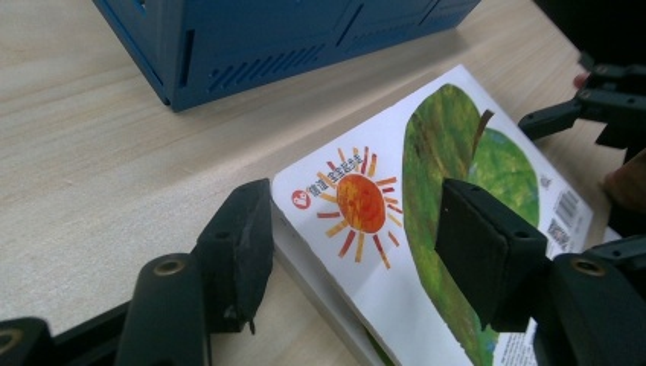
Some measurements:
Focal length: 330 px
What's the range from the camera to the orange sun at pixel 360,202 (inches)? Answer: 5.4 inches
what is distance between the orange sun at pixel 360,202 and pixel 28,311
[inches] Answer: 4.3 inches
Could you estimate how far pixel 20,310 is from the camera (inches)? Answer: 3.4 inches
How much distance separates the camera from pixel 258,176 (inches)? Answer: 5.3 inches
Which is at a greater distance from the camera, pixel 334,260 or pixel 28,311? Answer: pixel 334,260
